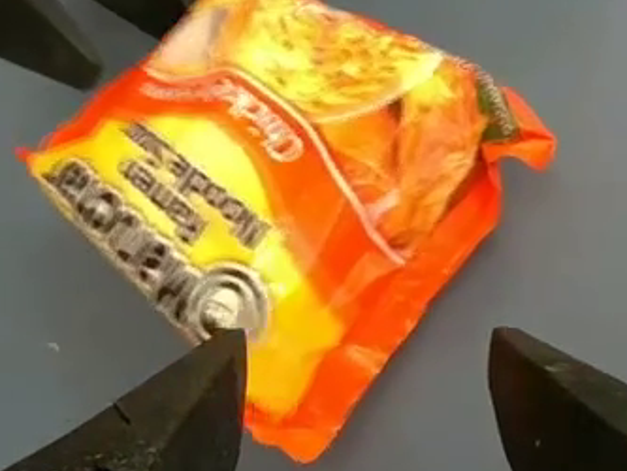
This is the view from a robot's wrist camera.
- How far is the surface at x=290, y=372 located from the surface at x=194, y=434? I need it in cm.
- 7.9 cm.
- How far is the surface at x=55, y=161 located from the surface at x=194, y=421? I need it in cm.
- 15.0 cm.
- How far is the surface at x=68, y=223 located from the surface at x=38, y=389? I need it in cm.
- 6.4 cm.
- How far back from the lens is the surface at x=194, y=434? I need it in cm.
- 7.4 cm.
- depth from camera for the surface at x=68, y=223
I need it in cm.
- 23.6 cm.
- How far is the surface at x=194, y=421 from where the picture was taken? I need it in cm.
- 7.4 cm.
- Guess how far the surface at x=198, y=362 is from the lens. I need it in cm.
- 8.9 cm.
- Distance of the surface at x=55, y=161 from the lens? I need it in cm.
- 19.9 cm.
